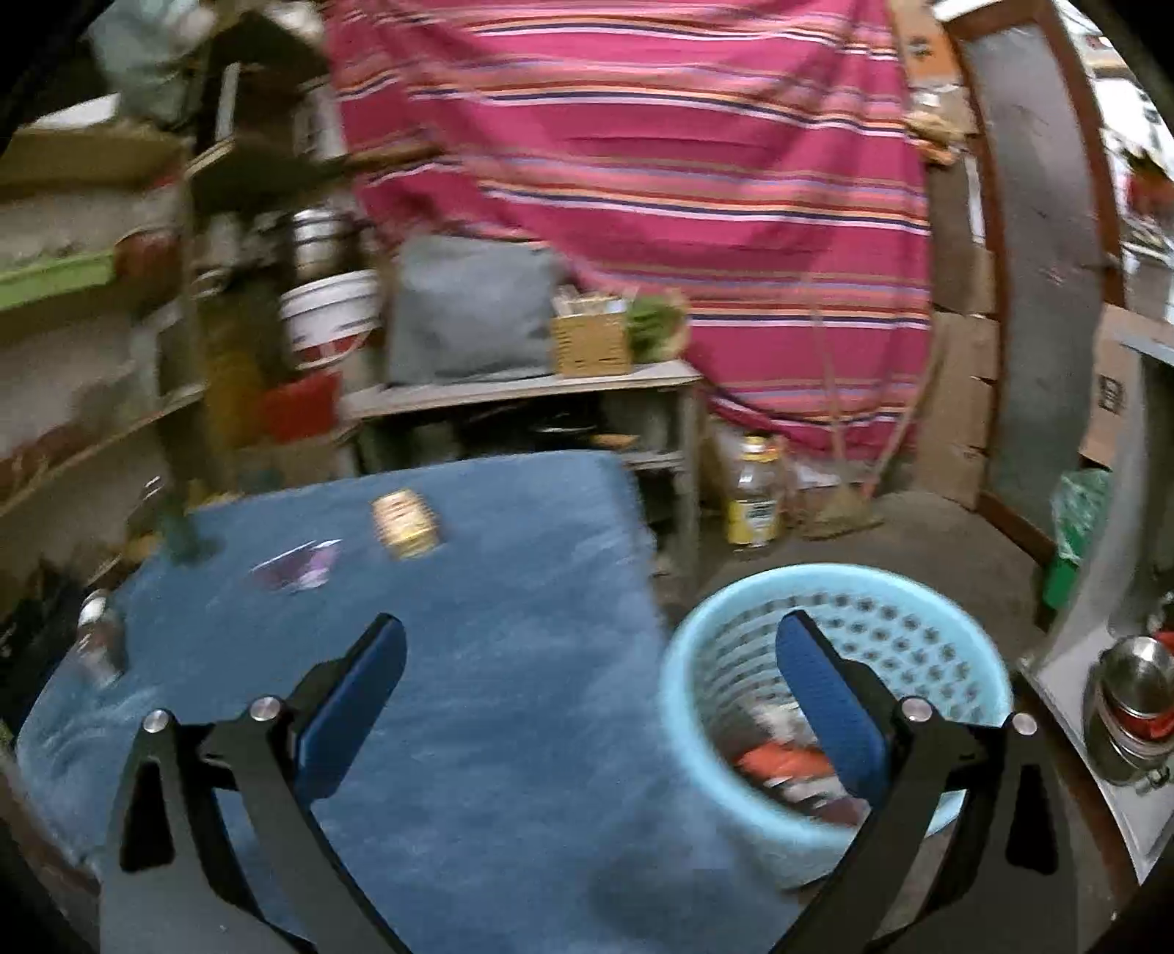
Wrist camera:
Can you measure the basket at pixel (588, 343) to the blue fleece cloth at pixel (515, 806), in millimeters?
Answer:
830 millimeters
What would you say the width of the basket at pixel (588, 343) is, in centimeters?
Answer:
14.6 centimeters
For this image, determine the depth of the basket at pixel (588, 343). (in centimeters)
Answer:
88.4 centimeters
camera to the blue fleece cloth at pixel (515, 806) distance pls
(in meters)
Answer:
0.186 meters
